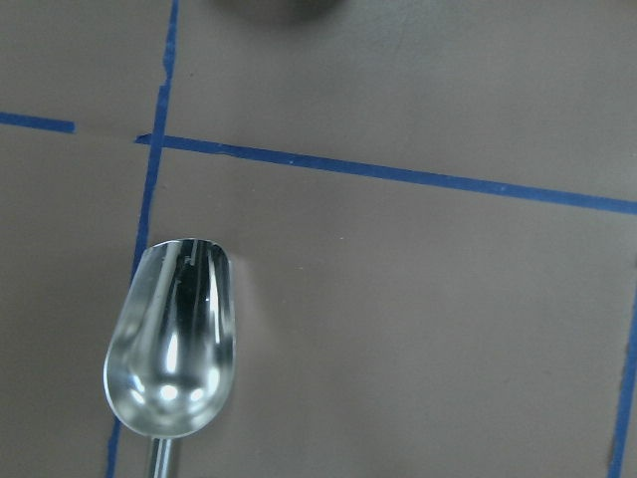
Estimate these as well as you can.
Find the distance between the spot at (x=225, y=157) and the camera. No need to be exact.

38 cm.

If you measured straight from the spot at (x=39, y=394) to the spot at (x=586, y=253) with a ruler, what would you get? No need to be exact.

47 cm.

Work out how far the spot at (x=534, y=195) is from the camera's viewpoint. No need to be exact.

36 cm.

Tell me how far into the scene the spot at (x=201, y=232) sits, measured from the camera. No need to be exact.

38 cm.

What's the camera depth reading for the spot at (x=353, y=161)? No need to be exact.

37 cm.

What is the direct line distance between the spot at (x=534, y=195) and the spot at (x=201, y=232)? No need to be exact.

27 cm.

